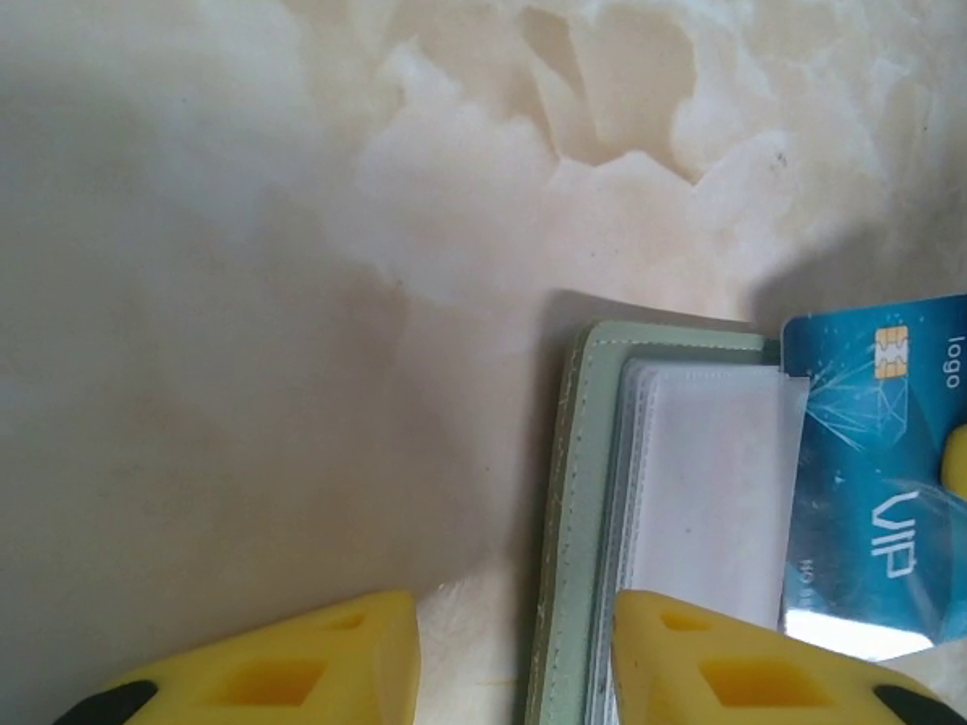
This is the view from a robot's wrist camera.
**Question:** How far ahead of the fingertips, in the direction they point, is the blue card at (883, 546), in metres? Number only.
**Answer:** 0.04

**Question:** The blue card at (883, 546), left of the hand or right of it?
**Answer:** right

